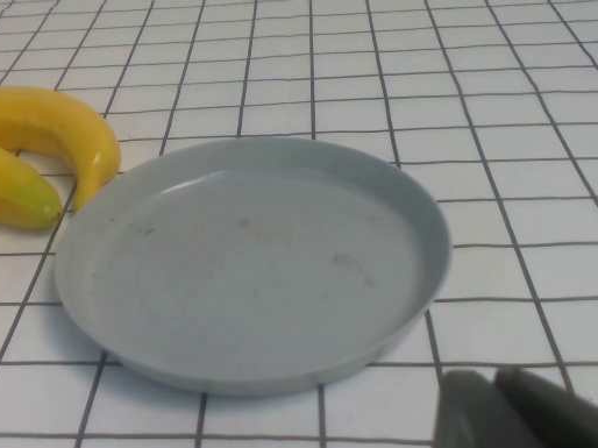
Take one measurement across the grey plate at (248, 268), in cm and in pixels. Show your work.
Real size ~ 18.4 cm
Edge pixels: (56, 266), (449, 266)
Size in pixels = 449 - 56 = 393 px
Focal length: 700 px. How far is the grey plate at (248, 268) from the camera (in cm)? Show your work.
Distance = focal length * real size / size in pixels = 700 * 18.4 / 393 = 32.8 cm
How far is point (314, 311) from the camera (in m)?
0.324
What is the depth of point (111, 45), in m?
0.587
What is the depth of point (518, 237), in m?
0.354
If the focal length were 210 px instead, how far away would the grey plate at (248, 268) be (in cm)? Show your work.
Distance = focal length * real size / size in pixels = 210 * 18.4 / 393 = 9.8 cm
